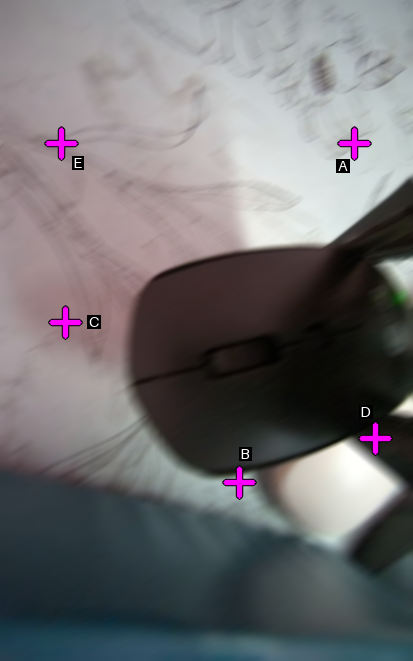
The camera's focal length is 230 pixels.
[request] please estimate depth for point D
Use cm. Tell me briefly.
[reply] 5.9 centimetres or so.
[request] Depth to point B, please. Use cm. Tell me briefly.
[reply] About 11.5 centimetres.
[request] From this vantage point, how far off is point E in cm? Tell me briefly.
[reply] Somewhere near 9.3 centimetres.
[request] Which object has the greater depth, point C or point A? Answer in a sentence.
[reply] The farther one is point A.
